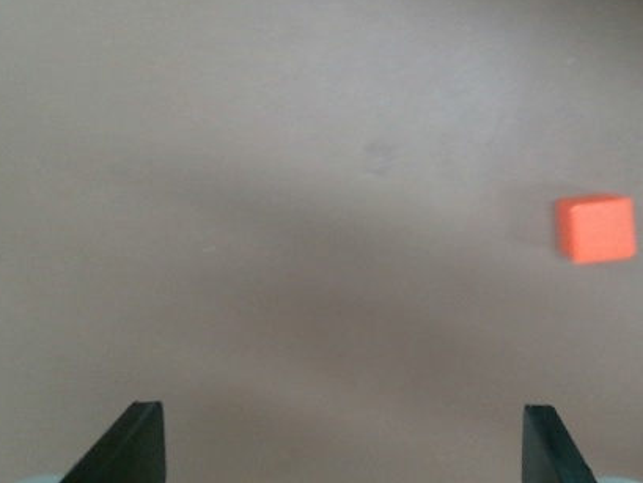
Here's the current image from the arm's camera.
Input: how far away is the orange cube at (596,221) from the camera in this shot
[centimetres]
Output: 50.3 centimetres
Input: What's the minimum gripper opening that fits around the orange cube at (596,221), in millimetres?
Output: 63 millimetres
